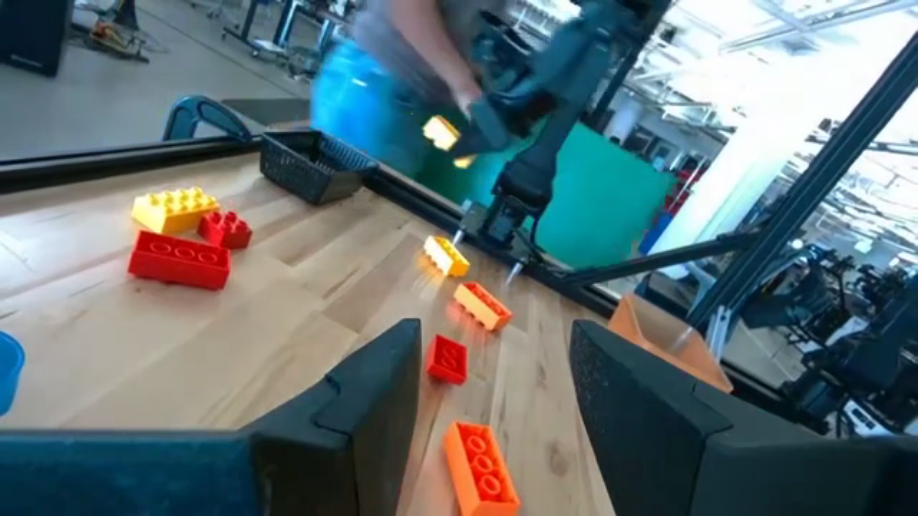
Q: How far is the orange block at pixel (485, 493) beyond where the jaws currently end, along the gripper axis in centimetres?
A: 12.8 centimetres.
Q: Tell the distance of the fingers tips to the small red block at pixel (448, 356). [centimetres]
A: 30.9 centimetres.
